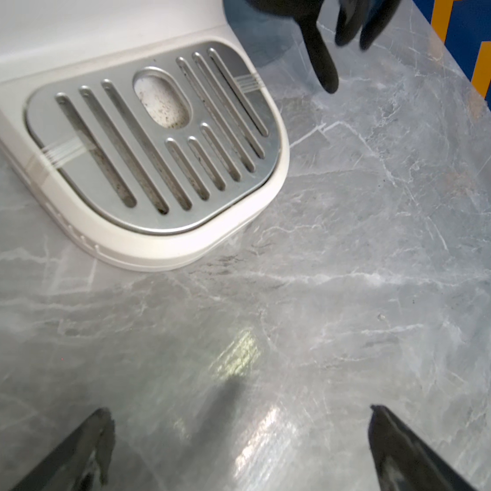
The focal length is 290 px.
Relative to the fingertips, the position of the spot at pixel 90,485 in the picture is lower.
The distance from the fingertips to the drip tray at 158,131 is 4 in.
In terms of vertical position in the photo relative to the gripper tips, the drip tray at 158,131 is further up.
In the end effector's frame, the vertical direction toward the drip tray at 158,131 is up.
